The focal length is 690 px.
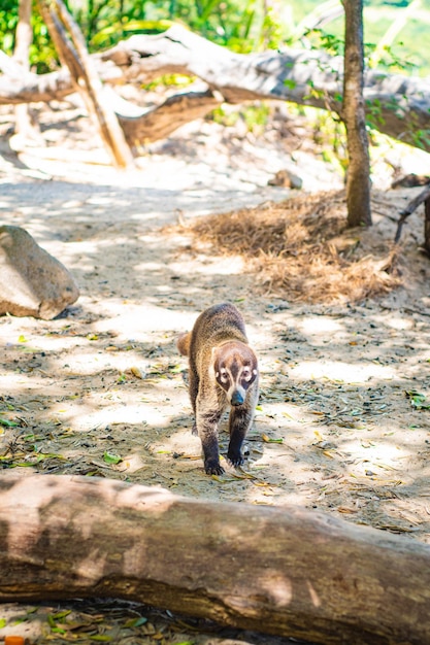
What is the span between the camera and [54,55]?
14359 mm

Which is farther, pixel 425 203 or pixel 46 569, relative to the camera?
pixel 425 203

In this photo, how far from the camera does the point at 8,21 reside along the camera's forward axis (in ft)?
47.6

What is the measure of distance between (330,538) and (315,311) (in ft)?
14.3

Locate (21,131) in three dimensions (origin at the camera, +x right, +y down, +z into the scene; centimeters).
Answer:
(-381, -376, 1352)

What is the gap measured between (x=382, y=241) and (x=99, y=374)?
147 inches

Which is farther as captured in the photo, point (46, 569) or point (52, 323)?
point (52, 323)

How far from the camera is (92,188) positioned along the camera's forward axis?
10945mm

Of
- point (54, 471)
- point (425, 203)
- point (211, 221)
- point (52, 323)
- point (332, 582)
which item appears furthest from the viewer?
point (211, 221)

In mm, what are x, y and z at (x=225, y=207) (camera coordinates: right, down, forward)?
(144, -1606, 9609)

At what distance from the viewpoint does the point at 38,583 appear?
243 cm

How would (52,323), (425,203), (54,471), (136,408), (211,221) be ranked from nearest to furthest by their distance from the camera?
(54,471), (136,408), (52,323), (425,203), (211,221)

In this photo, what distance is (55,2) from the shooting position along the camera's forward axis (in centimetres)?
1120

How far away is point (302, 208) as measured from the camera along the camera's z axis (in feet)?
27.0

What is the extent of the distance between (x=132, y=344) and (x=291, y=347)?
1.33m

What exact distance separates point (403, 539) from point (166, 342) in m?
3.51

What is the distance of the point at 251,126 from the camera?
49.4ft

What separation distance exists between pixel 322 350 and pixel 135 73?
783cm

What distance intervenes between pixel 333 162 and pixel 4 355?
10555 mm

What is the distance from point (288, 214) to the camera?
8219mm

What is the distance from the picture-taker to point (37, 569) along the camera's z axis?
243cm

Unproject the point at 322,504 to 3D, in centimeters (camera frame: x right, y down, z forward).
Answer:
(53, 89, 337)
